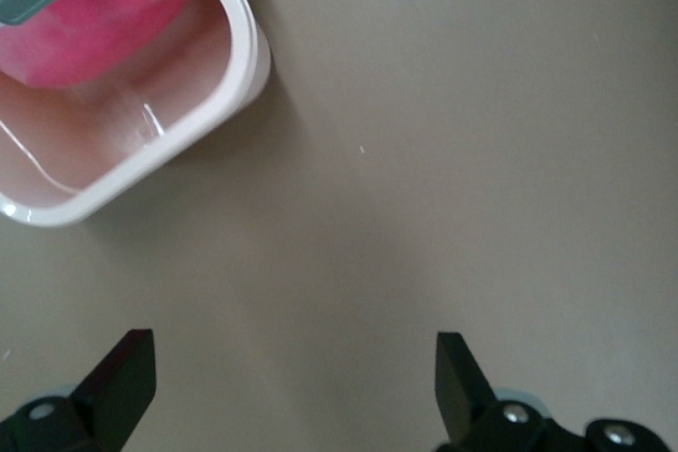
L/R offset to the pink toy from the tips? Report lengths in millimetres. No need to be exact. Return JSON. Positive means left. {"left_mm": 141}
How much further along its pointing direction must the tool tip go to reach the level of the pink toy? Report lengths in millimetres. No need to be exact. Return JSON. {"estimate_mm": 209}
